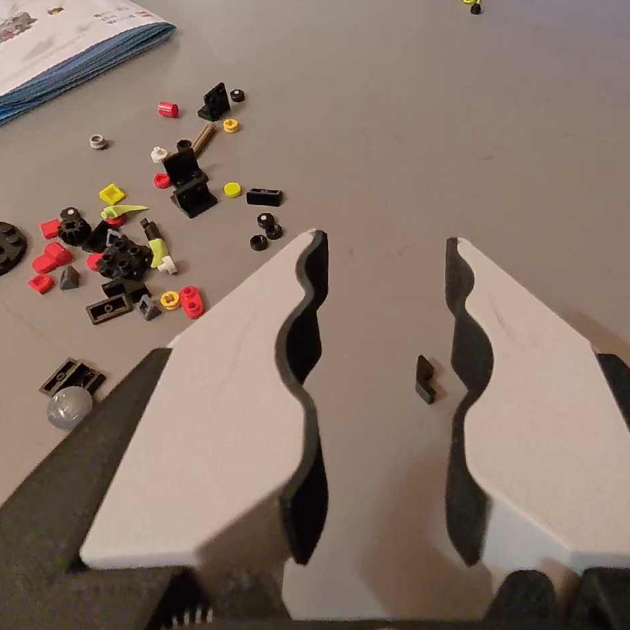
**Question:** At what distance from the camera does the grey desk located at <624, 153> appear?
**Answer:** about 271mm

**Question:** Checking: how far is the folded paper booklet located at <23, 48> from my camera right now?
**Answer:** about 332mm

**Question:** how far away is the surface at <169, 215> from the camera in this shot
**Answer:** about 272mm

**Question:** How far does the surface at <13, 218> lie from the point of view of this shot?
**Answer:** about 278mm

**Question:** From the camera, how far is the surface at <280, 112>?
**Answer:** about 308mm

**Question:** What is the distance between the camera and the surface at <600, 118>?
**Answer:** about 287mm

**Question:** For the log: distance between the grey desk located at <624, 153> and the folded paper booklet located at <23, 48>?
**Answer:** about 343mm

